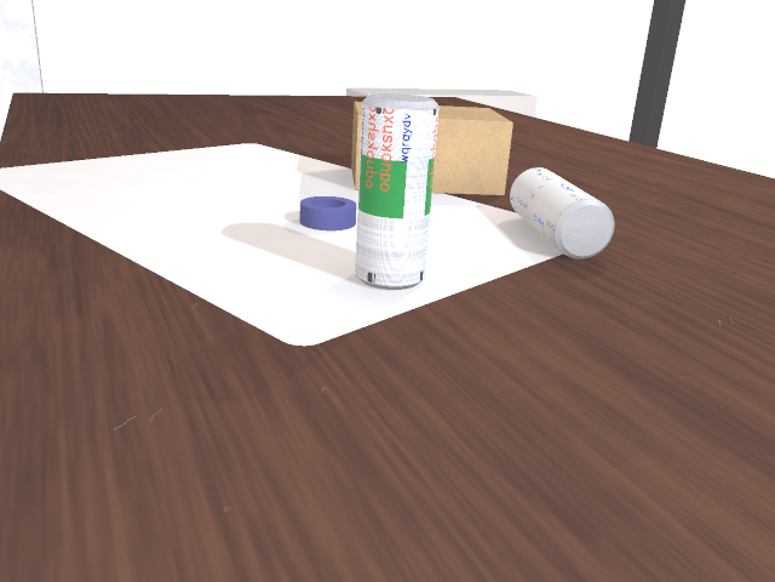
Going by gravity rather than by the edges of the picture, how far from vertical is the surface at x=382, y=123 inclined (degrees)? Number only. 0
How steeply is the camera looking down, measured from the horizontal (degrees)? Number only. 21
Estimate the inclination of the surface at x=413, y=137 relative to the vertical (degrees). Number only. 0
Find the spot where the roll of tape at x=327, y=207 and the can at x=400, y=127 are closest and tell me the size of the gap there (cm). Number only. 10.2
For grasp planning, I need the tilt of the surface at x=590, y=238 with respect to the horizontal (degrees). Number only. 90
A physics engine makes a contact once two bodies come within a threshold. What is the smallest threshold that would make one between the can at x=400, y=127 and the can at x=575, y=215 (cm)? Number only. 12.9
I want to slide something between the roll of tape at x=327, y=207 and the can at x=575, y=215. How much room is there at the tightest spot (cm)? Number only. 15.8
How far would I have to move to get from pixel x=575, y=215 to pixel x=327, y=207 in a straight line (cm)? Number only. 22.0
